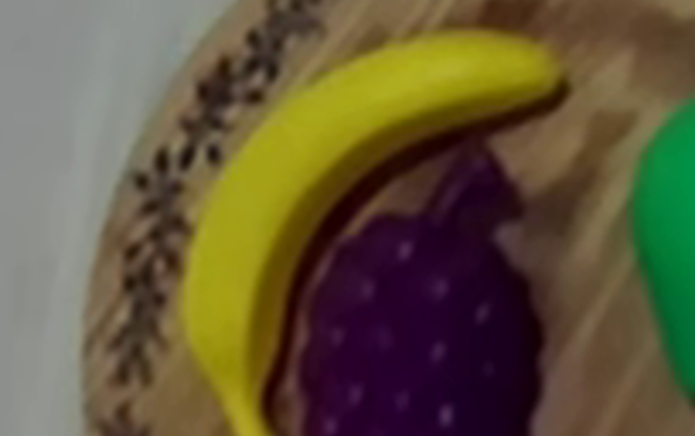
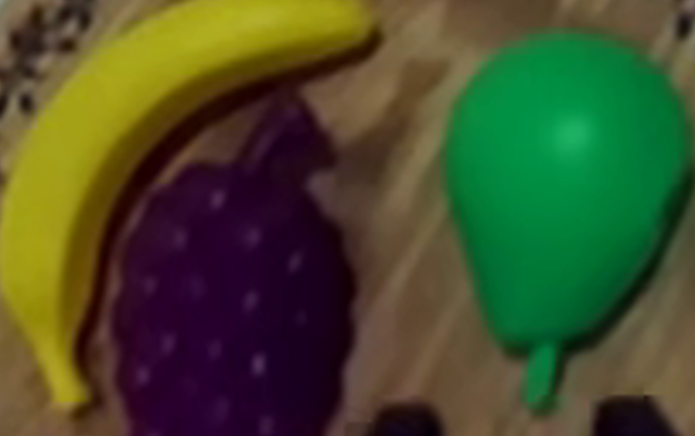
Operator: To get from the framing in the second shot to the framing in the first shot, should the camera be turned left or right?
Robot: Left.
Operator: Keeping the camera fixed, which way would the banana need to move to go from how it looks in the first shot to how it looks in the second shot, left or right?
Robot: Left.
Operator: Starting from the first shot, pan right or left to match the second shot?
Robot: Right.
